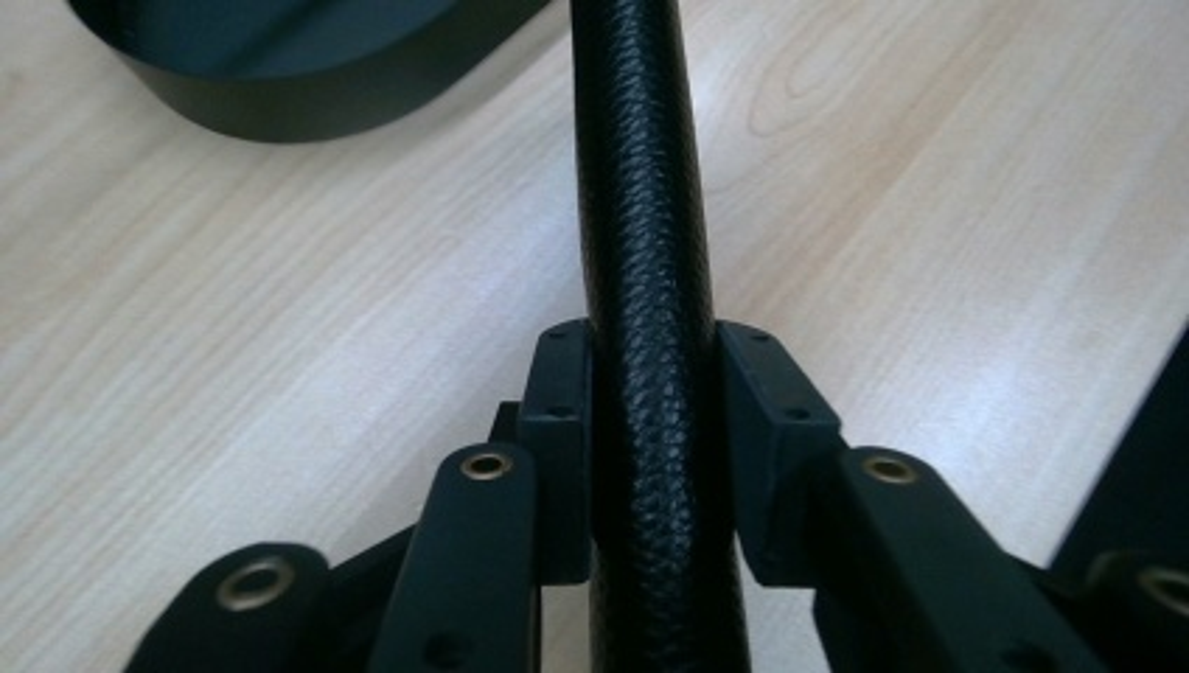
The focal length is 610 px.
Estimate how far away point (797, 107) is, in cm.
21.1
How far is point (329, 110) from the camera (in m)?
0.198
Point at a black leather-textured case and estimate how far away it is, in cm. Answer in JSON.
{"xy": [646, 281], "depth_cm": 9.8}
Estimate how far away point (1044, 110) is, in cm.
20.9
